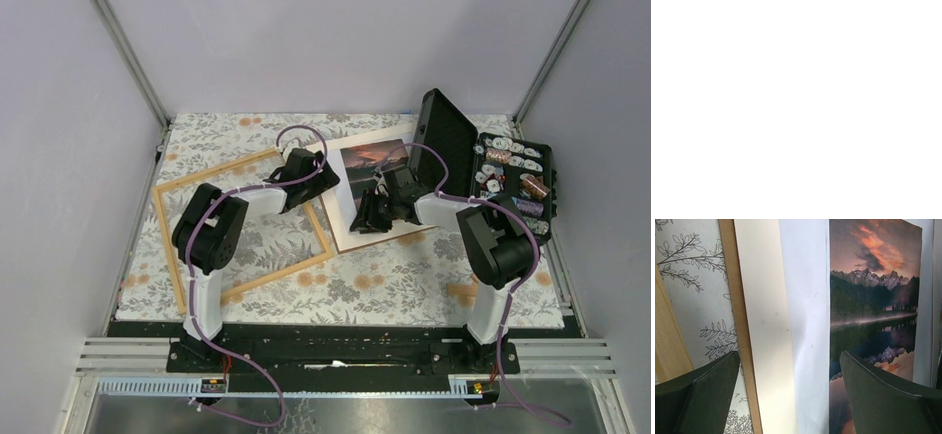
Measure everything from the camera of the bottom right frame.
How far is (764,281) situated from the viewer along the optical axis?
0.159 metres

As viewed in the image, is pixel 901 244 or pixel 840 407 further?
pixel 901 244

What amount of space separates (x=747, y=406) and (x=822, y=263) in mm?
150

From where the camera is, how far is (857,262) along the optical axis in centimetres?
22.2

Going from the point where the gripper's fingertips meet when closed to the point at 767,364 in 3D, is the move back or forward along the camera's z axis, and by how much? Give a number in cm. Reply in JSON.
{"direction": "forward", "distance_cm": 1.9}

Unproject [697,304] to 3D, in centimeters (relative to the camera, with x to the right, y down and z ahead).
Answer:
(-7.1, -1.5, 13.3)

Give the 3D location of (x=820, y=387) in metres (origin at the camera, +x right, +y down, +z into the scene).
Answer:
(0.024, 0.066, 0.207)

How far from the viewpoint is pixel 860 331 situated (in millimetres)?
237

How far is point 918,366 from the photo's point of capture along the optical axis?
34.3cm

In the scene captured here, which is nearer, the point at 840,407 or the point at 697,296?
the point at 697,296

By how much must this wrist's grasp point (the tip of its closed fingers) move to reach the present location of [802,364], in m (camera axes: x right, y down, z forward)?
(0.010, 0.017, 0.041)

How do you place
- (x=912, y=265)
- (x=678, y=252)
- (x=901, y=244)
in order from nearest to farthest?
(x=678, y=252) < (x=901, y=244) < (x=912, y=265)

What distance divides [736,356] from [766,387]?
0.049m

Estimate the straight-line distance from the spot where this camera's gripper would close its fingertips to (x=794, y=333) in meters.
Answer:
0.034

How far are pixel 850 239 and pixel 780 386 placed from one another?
0.560 feet

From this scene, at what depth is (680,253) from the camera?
124 mm

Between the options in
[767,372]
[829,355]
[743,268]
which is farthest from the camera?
[829,355]

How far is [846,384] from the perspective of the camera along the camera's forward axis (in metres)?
0.132

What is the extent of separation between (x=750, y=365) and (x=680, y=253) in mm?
95

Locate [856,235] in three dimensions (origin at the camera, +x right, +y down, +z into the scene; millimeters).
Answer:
(65, -102, 218)

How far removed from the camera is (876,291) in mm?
248

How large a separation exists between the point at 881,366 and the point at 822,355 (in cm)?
11.8

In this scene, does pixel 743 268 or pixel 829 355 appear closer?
pixel 743 268

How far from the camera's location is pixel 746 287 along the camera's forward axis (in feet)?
0.495

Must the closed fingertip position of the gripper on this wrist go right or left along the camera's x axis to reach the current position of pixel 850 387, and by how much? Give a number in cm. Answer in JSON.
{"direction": "right", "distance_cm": 3.9}

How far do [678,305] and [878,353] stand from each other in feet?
0.785

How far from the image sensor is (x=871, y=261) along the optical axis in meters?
0.237
